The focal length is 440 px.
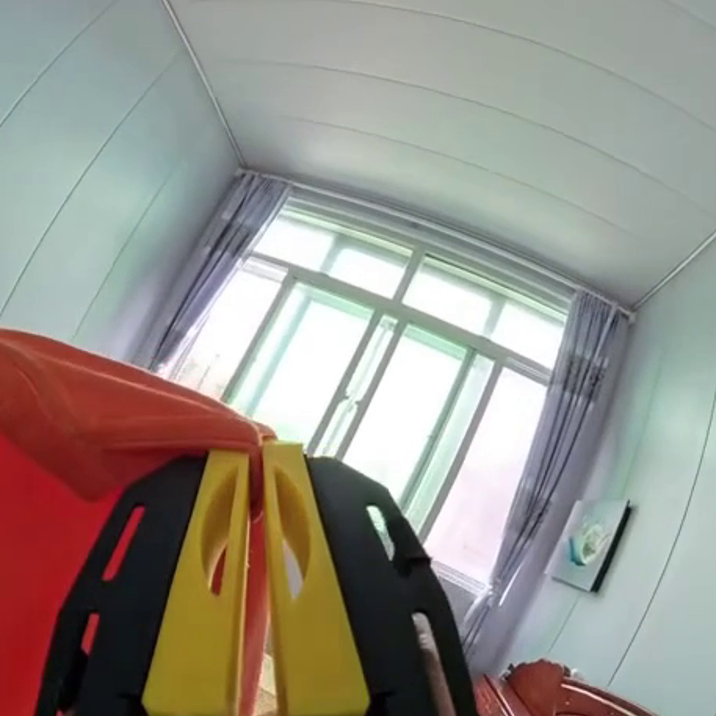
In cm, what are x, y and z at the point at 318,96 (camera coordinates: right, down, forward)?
(-15.8, -152.1, 236.2)

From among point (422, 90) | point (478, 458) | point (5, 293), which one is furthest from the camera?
point (478, 458)

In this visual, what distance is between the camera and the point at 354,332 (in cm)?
287.2

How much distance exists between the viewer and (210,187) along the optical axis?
2906mm

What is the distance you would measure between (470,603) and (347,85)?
114.68 inches

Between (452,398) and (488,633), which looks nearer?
(488,633)

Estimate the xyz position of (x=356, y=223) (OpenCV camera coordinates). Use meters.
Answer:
(0.010, -0.935, 3.044)

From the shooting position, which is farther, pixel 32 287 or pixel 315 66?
pixel 315 66

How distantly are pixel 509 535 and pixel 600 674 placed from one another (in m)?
1.080

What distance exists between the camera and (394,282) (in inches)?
117.33

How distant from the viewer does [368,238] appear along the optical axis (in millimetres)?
3111

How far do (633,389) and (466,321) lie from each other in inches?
43.73

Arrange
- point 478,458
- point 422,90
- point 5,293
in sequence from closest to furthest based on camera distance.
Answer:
point 5,293 < point 422,90 < point 478,458

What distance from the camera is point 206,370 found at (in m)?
2.824

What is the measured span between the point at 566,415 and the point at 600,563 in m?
0.979

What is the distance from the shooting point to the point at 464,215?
9.278 ft

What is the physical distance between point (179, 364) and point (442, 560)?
210.5cm

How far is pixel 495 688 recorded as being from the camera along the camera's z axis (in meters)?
1.557

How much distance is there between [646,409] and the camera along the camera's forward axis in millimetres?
2068

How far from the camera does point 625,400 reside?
2.350 m

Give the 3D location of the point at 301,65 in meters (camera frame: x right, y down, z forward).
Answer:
(-0.226, -1.626, 2.180)

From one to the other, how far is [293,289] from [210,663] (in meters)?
3.028

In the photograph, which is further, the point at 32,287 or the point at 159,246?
the point at 159,246
